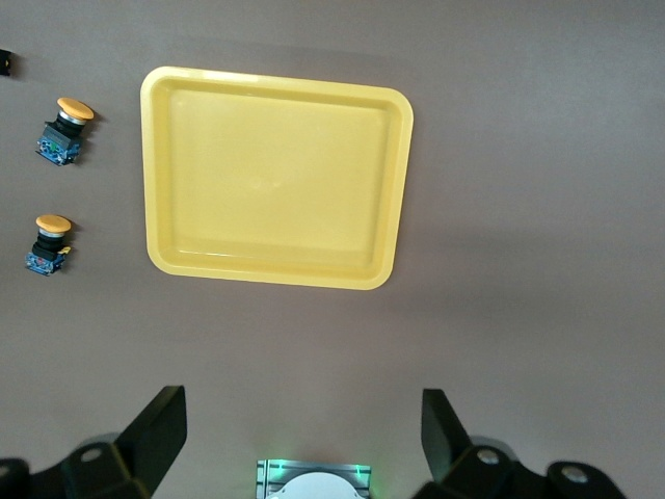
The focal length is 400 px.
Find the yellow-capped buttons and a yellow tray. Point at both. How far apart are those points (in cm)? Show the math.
Yellow-capped buttons: pixel (47, 242), depth ≈ 53.4 cm
Yellow tray: pixel (276, 177), depth ≈ 54.1 cm
Gap in the image plane ≈ 32.0 cm
Depth gap = 54.1 - 53.4 = 0.7 cm
Total distance = √(gap in the image plane² + depth gap²) = √(32.0² + 0.7²) = 32.0 cm
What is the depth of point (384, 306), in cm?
59.8
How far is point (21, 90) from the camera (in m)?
0.504
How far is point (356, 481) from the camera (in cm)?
69.5
